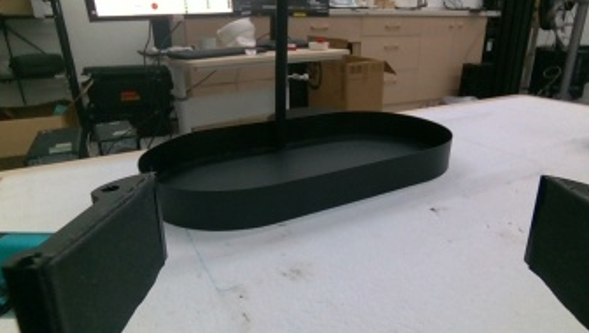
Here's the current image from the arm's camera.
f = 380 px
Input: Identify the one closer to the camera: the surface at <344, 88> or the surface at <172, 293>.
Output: the surface at <172, 293>
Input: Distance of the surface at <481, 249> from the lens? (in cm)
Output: 23.4 cm
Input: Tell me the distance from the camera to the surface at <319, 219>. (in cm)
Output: 27.5 cm
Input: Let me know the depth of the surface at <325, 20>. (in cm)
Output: 251.0 cm
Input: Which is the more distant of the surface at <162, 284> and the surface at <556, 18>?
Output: the surface at <556, 18>
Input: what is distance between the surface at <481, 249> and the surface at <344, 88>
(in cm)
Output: 226.0 cm
